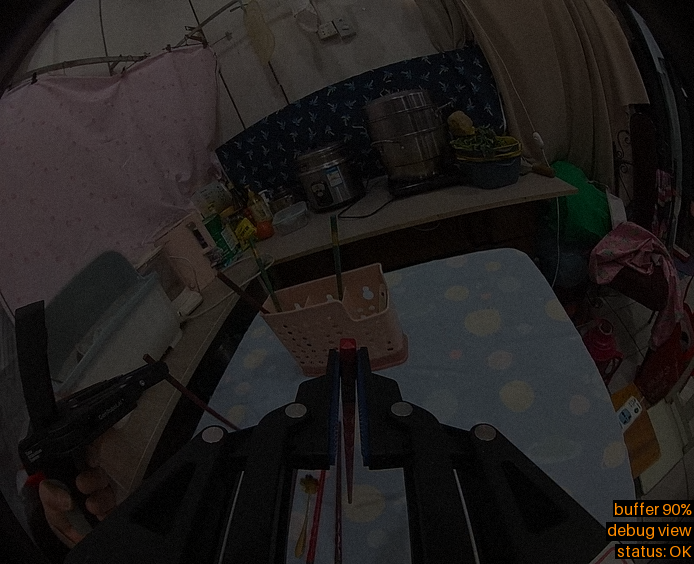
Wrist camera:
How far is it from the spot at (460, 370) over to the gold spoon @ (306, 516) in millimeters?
286
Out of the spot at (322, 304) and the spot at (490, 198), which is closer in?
spot at (322, 304)
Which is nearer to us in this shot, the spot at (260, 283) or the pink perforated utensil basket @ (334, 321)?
pink perforated utensil basket @ (334, 321)
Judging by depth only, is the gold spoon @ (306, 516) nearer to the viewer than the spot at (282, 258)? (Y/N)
Y.
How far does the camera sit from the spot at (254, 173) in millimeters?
1287
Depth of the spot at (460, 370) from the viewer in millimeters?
340
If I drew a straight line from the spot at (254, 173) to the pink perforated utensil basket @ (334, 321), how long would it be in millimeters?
1250
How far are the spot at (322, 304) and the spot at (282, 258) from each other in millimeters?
559
